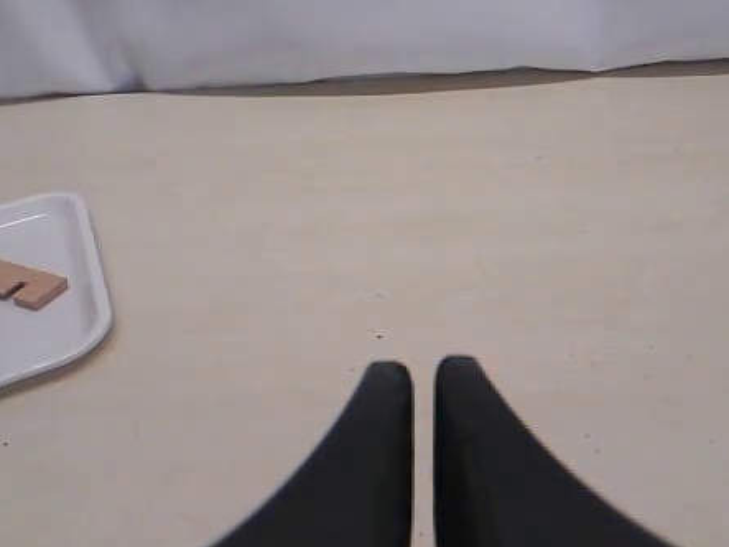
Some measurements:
> Please report the distance between the lens and point (2, 383). Round it. Tell me briefly.
Relative to the camera, point (2, 383) sits at a depth of 42 cm.
> Let me know whether the tray @ (71, 234) is farther from the camera than 90 cm.
no
> Is point (448, 70) or point (555, 513) the nearer one? Tell me briefly.
The nearer to the camera, of point (448, 70) and point (555, 513), is point (555, 513).
> For this image, determine the depth of point (423, 541). Round it. Tell me briefly.
From the lens, point (423, 541) is about 33 cm away.
